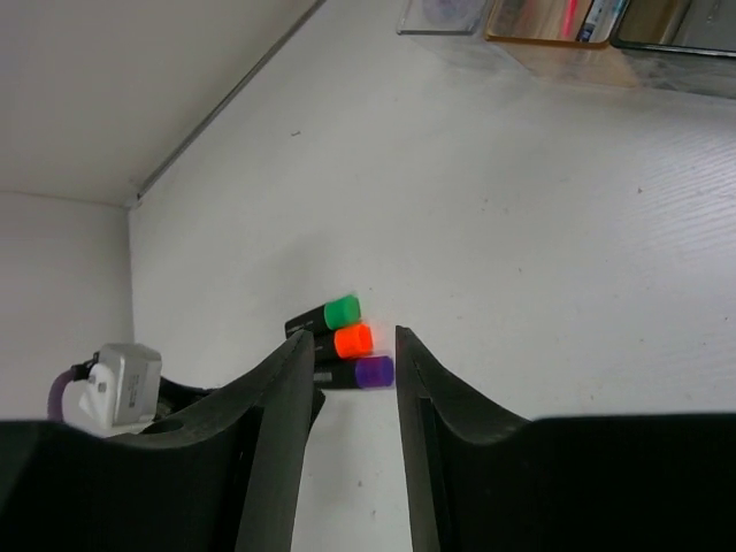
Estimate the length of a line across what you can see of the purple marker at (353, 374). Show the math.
Real size ~ 2.5 cm
Endpoints: (353, 359), (354, 387)
Size in the image = sqrt((354 - 353)**2 + (387 - 359)**2) = 28 px
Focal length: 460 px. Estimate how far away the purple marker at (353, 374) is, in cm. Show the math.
Depth = focal length * real size / size in the image = 460 * 2.5 / 28 = 41.1 cm
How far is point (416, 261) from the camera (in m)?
0.378
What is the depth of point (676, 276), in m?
0.251
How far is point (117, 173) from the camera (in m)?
0.785
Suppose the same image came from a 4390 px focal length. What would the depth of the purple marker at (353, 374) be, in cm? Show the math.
Depth = focal length * real size / size in the image = 4390 * 2.5 / 28 = 392.0 cm
